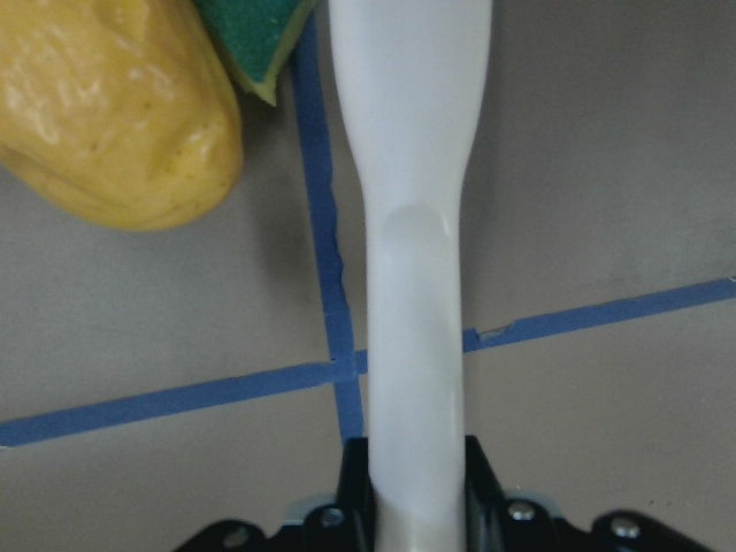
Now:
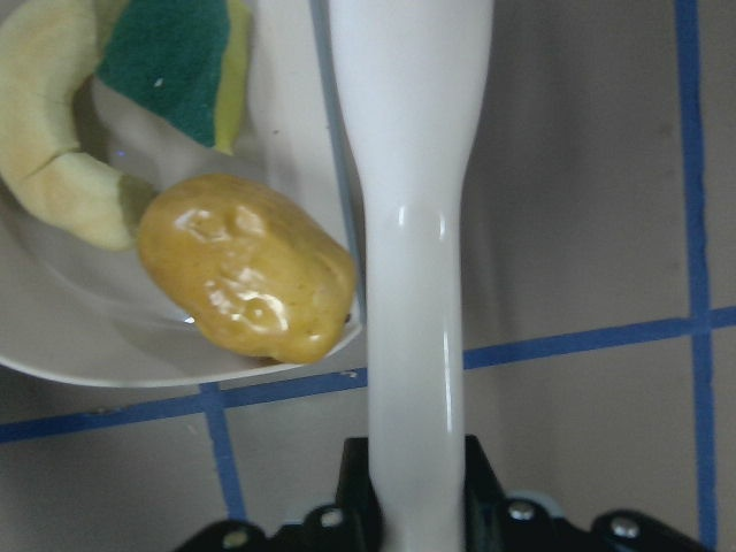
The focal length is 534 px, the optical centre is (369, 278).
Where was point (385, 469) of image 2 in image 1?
moved
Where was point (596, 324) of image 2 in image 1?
[234, 369]
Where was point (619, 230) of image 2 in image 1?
[254, 247]
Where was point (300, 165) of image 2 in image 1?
out of view
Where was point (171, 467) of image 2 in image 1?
out of view
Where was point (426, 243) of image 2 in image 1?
moved
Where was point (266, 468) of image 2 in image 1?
out of view
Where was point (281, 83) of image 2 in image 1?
out of view
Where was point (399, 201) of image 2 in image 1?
moved
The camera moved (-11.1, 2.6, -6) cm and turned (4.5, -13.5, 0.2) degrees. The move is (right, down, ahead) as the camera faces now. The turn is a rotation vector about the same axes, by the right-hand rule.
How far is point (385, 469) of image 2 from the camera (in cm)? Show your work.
In image 1: it moved, so can't triangulate
Estimated depth ≈ 12.6 cm
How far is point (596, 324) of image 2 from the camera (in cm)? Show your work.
In image 1: (234, 369)
Lens distortion: small
Without the rotation = (234, 369) rotated by (-4.5, 13.5, -0.2) degrees = (362, 410)
Disparity in x = 362 − 596 = -234 px
Pixels from centre = 362 − 369 = -7 px
Depth = (focal length × move right − pixels from centre × move ahead) ÷ disparity = (534 × (-11.1) − (-7) × (-6)) ÷ (-234) = (-5927.4 − 42) ÷ (-234) = -5969.4 ÷ (-234) = 25.5 cm
